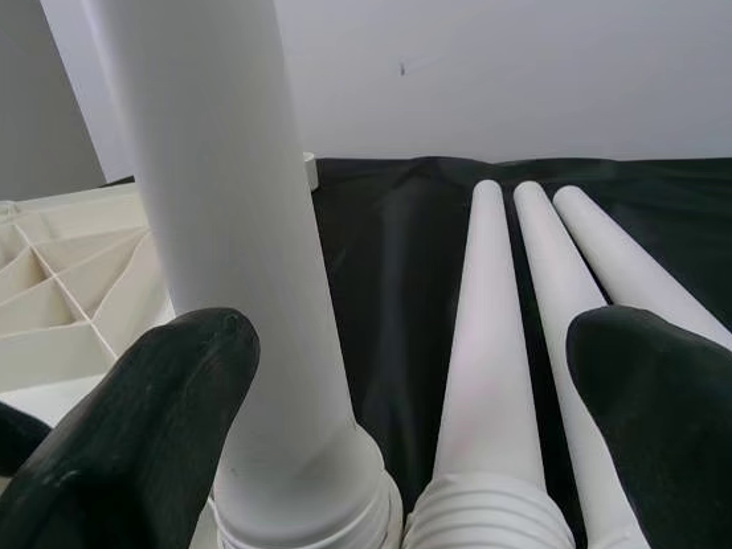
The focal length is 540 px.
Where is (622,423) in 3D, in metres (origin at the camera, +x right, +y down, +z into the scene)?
(0.039, 0.023, 0.081)

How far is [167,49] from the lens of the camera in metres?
0.11

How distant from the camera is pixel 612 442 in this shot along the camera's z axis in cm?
8.5

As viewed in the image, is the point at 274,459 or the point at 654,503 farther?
the point at 274,459

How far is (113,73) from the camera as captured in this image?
0.380 ft

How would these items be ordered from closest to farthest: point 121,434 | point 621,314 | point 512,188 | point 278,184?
point 121,434 → point 621,314 → point 278,184 → point 512,188

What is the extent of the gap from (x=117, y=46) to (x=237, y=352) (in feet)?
0.23

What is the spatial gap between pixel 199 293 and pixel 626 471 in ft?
0.31

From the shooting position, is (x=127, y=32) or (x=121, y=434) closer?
(x=121, y=434)

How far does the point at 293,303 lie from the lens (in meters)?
0.14

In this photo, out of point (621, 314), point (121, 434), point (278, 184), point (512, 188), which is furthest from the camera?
point (512, 188)

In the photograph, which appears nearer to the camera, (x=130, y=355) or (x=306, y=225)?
(x=130, y=355)

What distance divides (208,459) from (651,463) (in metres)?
0.06

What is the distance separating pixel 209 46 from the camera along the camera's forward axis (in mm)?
111

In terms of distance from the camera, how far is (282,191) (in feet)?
0.42

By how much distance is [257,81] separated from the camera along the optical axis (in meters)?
0.12

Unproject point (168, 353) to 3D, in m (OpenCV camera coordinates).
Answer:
(-0.027, 0.011, 0.072)

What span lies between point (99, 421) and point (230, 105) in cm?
7.7

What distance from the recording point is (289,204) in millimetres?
130

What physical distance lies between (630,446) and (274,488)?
0.319ft

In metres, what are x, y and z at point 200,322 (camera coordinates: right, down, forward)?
(-0.026, 0.008, 0.085)

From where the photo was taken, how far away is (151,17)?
0.11 meters

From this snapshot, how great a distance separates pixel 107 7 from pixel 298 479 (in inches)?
4.73
